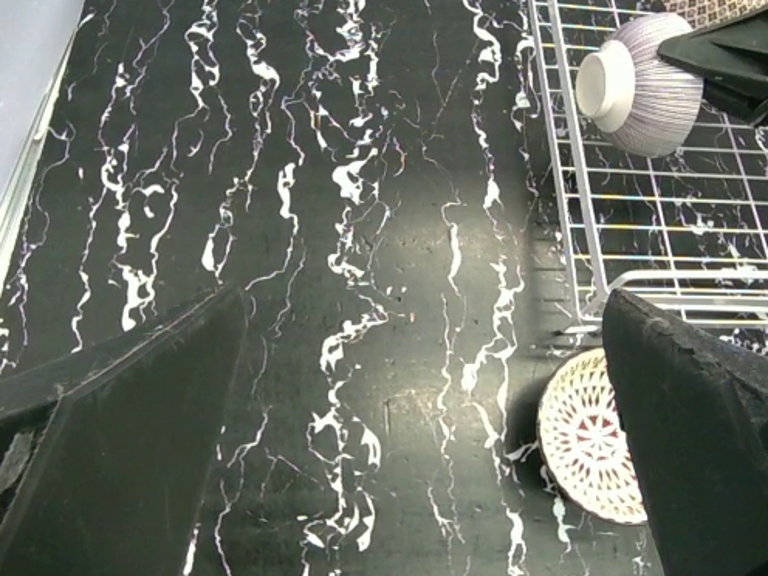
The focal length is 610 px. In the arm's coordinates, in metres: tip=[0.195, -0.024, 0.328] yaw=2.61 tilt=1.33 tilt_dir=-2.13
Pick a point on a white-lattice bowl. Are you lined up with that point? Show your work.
White-lattice bowl: pixel (582, 440)
Where the gripper would land if it went straight down: (368, 440)
Error right in the image ≈ 0.155 m
Error up in the image ≈ 0.002 m
Image right, in the arm's axes = (cos(yaw), sin(yaw)) = (cos(2.61), sin(2.61)) = (-0.862, 0.507)
Image up, in the arm's axes = (-sin(yaw), cos(yaw)) = (-0.507, -0.862)
Move = error right · image right + error up · image up = 0.155 · (-0.862, 0.507) + 0.002 · (-0.507, -0.862) = (-0.135, 0.077) m
New position = tip + move = (0.195, -0.024) + (-0.135, 0.077) = (0.060, 0.053) m
Length of the move = √((-0.135)² + 0.077²) = 0.155 m
Lined up (within 0.02 m)? 0.155 ≥ 0.02, so no
